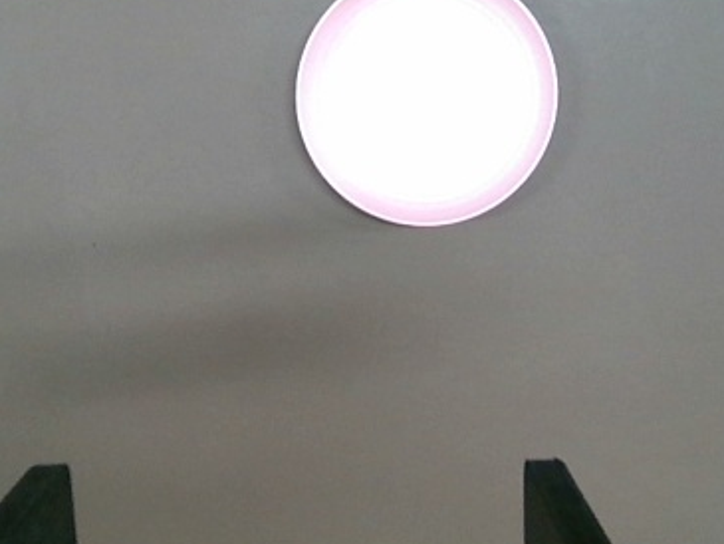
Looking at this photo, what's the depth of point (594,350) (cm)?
approximately 63.6 centimetres

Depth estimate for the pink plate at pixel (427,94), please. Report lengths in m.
approximately 0.582 metres

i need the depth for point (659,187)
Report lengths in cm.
approximately 60.4 centimetres

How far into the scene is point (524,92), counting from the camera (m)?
approximately 0.577 metres

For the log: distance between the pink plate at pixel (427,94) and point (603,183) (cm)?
approximately 15.7 centimetres

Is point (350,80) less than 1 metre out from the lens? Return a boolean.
true

